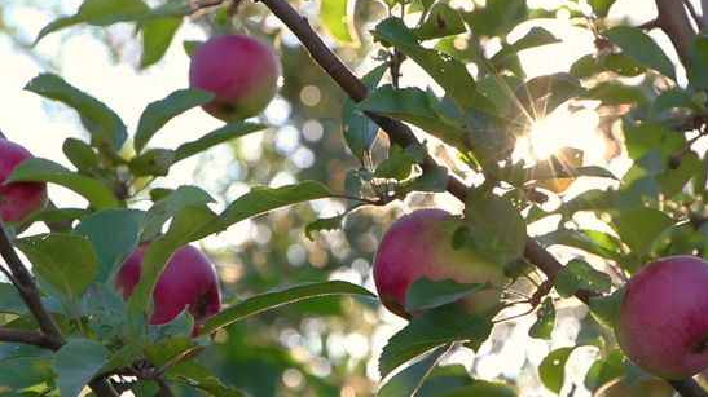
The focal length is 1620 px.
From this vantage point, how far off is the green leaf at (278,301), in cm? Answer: 81 centimetres.
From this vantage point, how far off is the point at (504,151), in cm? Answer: 80 centimetres.
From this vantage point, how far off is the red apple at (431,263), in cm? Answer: 84 centimetres.
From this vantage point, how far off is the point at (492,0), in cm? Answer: 101 centimetres.
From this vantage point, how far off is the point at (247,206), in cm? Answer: 80 centimetres.
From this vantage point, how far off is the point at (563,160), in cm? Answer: 81 centimetres.
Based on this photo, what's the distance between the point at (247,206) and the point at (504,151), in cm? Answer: 13 centimetres.
